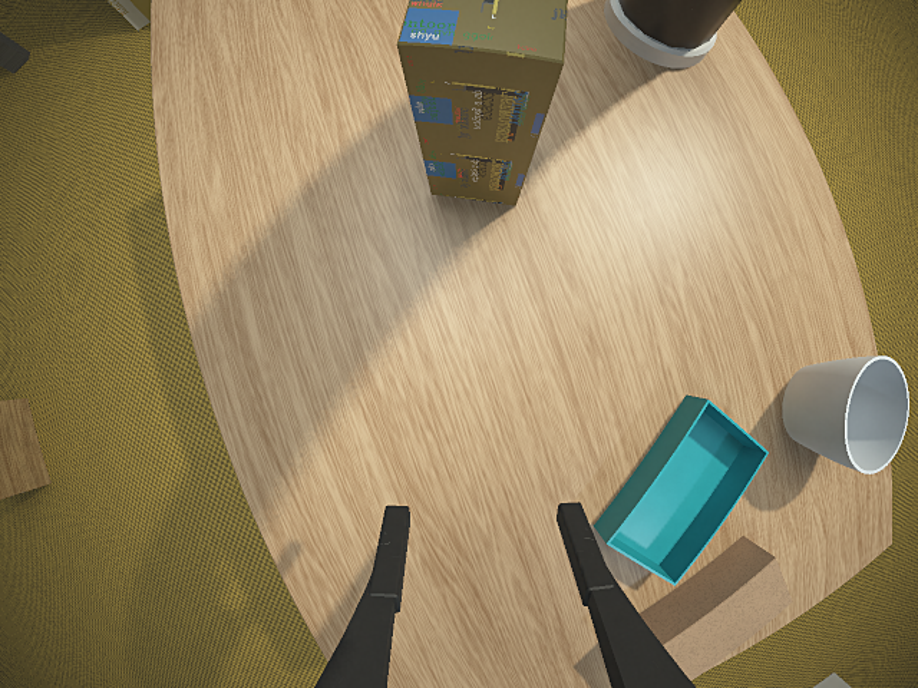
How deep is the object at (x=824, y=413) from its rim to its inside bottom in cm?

7.1

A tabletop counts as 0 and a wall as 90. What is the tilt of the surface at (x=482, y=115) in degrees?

90

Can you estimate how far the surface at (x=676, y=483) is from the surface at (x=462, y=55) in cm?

27.2

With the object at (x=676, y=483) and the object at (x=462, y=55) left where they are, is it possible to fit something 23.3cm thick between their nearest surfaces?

No.

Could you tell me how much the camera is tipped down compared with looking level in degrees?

89

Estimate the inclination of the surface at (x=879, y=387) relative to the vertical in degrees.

5

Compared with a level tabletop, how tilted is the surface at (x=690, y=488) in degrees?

0

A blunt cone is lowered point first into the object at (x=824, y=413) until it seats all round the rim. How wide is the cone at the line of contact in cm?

7.0

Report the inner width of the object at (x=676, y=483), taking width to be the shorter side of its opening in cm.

6.0

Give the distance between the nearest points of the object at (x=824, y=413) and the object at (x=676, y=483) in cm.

3.4

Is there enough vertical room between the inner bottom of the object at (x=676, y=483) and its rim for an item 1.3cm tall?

Yes.

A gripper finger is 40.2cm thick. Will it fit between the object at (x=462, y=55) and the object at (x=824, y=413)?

No.

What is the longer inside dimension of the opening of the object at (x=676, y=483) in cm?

10.1

